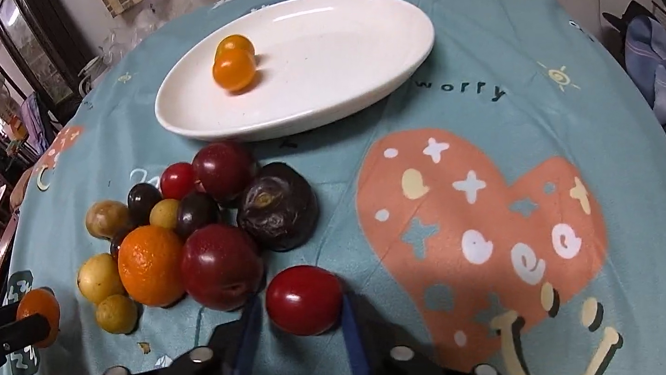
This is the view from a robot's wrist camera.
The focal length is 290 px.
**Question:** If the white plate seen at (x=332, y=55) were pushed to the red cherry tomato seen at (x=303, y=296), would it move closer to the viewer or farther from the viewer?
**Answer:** Closer.

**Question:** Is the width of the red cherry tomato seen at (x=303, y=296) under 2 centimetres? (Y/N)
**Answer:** N.

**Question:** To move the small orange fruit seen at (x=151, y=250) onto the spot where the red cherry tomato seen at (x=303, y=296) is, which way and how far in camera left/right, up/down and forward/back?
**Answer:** Right by 7.7 centimetres / down by 1.6 centimetres / back by 2.0 centimetres.

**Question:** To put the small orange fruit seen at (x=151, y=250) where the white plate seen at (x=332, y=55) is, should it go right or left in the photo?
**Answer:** Right.

